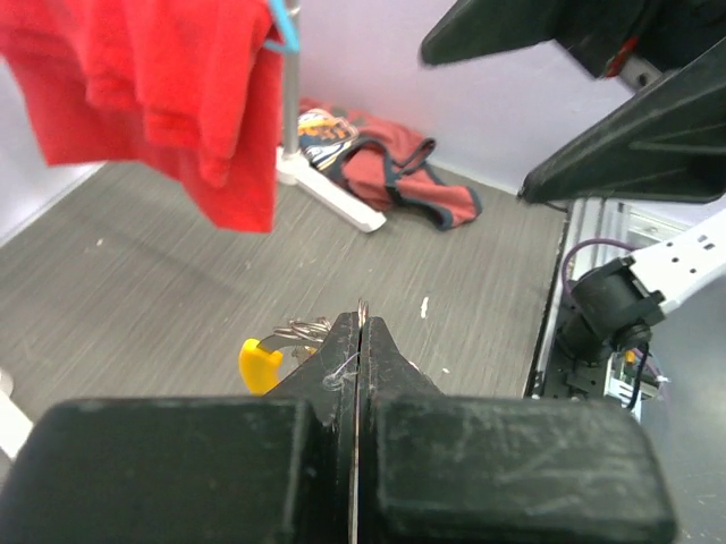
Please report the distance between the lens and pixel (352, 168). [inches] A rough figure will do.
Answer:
26 inches
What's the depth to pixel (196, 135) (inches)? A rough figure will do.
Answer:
15 inches
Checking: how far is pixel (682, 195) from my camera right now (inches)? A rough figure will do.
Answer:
7 inches
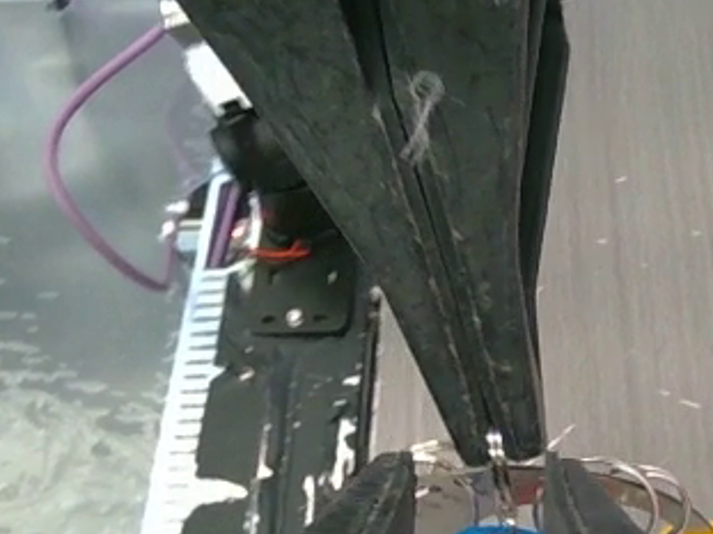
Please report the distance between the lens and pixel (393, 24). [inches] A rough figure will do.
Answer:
4 inches
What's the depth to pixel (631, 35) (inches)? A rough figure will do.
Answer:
28 inches
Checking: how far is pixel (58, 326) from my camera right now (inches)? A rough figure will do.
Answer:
26 inches
